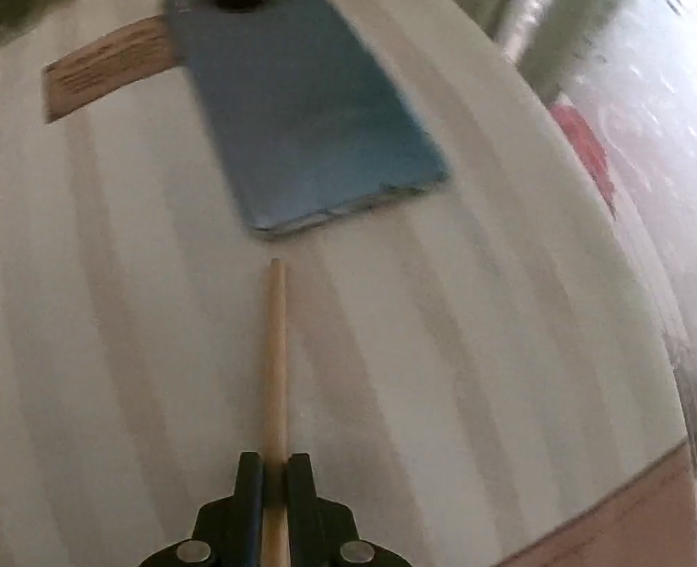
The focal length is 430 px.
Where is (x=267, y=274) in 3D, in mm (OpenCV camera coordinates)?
(-23, -3, 125)

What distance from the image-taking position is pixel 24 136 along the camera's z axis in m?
0.14

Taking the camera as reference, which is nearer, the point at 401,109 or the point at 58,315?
the point at 58,315

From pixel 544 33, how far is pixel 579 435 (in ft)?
0.96

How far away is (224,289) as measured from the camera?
12.3 cm

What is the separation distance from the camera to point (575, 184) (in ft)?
0.48

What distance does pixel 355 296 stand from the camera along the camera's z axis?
125 millimetres

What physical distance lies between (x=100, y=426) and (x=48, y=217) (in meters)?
0.08

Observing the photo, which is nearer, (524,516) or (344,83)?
(524,516)

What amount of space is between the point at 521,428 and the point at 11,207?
0.19 meters

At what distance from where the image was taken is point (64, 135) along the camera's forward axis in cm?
13.7

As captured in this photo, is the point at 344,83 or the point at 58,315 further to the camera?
the point at 344,83

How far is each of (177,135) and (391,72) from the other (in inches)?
3.25

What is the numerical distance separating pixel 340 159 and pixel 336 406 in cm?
7.6

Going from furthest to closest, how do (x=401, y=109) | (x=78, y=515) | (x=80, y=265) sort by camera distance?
(x=401, y=109) > (x=80, y=265) > (x=78, y=515)

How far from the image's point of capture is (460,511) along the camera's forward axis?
0.357ft

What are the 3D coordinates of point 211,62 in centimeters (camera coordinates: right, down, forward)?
(-4.8, -8.7, 14.7)

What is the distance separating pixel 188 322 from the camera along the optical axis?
11.9 cm

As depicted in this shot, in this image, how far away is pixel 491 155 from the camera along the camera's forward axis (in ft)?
0.48

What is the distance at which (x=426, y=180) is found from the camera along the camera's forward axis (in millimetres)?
138

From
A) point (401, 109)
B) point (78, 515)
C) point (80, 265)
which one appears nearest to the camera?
point (78, 515)

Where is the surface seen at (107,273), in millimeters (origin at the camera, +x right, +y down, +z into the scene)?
(-75, -5, 121)

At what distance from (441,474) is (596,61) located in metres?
0.31
